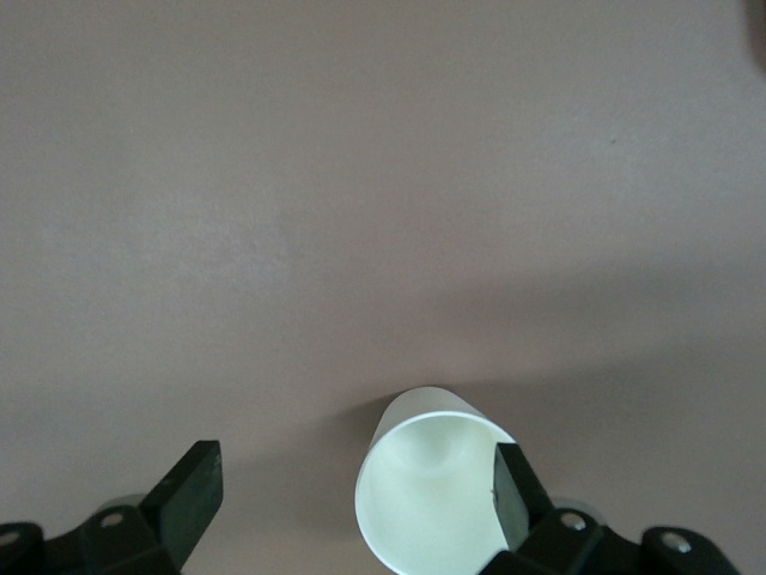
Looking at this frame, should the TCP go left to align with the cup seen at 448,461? Nope
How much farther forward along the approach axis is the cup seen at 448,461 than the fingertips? Approximately 111 mm
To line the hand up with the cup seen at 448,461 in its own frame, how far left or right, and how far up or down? 47 mm to the right, 49 mm down
